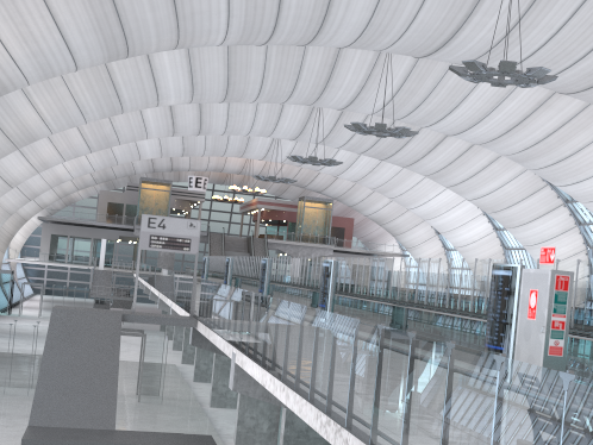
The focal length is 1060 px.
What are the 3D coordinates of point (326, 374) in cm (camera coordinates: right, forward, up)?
(32, 1110, -160)

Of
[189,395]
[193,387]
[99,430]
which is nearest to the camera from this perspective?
[99,430]

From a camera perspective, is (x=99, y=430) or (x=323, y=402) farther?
(x=99, y=430)

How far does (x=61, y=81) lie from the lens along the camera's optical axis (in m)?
57.5

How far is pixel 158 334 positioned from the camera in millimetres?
50473

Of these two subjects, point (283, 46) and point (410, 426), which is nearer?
point (410, 426)

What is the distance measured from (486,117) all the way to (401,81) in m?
6.06

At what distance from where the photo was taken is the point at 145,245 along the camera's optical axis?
93.9 ft

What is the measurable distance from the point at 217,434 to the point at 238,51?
24840 millimetres

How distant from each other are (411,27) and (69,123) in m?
24.8

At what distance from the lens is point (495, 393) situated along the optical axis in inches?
246

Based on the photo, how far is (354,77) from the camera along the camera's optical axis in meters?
60.9

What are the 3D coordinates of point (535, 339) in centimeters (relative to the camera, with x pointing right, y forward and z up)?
(329, 1428, -162)

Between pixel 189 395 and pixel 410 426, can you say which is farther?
pixel 189 395

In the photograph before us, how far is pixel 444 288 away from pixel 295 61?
111 feet

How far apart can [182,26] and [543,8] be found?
14493 mm

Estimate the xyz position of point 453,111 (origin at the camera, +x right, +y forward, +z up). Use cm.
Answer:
(942, 6327, 670)

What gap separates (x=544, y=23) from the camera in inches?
1702

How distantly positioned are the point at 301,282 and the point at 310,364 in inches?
1435

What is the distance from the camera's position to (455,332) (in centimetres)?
2160

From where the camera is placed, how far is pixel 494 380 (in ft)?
20.6

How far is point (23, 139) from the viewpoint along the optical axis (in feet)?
201

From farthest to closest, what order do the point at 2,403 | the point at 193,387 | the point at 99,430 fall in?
the point at 193,387, the point at 2,403, the point at 99,430
